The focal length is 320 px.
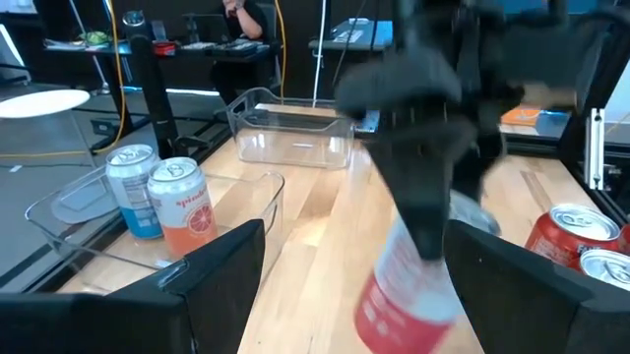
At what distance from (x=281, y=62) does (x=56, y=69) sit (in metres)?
2.683

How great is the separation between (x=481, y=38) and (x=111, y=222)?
0.499 meters

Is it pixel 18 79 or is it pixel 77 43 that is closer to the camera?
pixel 77 43

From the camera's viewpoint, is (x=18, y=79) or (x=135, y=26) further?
(x=18, y=79)

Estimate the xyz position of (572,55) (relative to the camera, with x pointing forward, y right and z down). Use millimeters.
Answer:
(167, 135, -66)

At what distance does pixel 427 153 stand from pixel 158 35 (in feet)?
9.229

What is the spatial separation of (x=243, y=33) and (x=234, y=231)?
8.934 ft

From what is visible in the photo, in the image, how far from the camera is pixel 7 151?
8.262ft

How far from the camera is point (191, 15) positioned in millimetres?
2249

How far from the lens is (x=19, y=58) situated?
350.2 centimetres

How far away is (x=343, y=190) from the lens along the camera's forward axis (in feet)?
1.849

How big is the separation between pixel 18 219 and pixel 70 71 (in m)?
2.472

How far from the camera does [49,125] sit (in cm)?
294.3

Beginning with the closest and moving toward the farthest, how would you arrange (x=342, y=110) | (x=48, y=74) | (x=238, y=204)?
(x=342, y=110) < (x=238, y=204) < (x=48, y=74)

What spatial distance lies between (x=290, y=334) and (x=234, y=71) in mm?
2565

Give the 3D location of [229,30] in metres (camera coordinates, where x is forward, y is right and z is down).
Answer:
(2.333, -0.648, -1.101)

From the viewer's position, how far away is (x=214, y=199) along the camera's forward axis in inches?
21.34

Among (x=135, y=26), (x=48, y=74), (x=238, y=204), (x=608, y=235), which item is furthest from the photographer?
(x=48, y=74)

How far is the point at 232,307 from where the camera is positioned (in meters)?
0.079

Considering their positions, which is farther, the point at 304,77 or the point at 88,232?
the point at 304,77

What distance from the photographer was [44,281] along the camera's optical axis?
37.4cm

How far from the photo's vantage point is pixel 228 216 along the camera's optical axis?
503 mm

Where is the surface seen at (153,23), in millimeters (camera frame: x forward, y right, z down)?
(2406, -1257, -1201)
